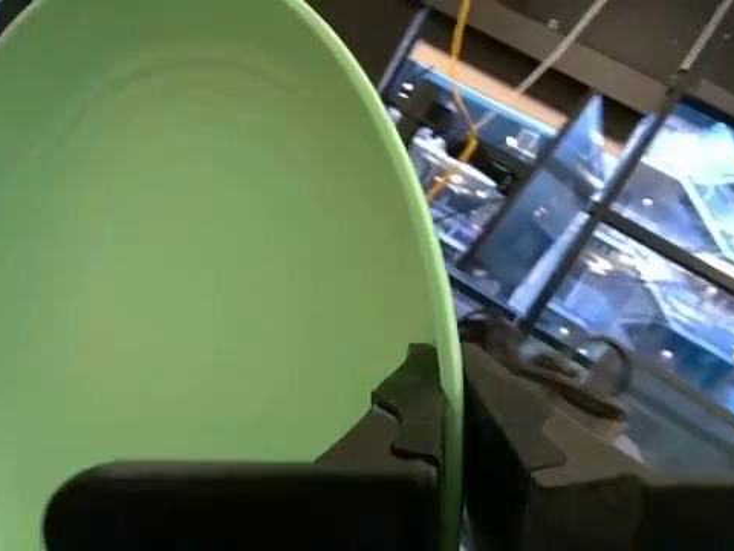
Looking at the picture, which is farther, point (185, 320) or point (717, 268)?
point (717, 268)

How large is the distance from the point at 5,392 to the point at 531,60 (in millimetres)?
3348

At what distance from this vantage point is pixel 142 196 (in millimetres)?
165

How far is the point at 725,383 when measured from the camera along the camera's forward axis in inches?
111.97

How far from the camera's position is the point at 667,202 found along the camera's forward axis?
286.6 centimetres

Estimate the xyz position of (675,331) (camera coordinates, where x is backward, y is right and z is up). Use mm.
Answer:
(-2911, 1877, -340)

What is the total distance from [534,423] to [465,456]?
0.021m

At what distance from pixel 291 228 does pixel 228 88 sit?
45mm

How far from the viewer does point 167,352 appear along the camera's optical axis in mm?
164

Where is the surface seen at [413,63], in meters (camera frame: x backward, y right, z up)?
(-3.208, 0.305, 1.375)

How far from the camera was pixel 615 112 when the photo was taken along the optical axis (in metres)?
2.907

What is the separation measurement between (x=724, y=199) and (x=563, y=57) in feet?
4.140

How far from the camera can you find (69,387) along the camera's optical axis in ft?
0.571

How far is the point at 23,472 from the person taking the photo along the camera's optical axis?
0.555 ft

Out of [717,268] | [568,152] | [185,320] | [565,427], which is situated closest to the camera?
[565,427]

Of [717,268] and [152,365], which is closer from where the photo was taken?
[152,365]

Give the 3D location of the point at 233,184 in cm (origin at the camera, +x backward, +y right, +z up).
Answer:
(-15.0, -4.0, 2.7)

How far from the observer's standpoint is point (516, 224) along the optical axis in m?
0.911

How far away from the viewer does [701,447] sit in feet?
4.250

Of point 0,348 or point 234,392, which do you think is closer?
point 234,392

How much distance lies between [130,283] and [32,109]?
6.3cm

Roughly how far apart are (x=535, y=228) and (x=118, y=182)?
0.938m

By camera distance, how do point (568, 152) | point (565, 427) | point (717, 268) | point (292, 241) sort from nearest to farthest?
1. point (565, 427)
2. point (292, 241)
3. point (568, 152)
4. point (717, 268)
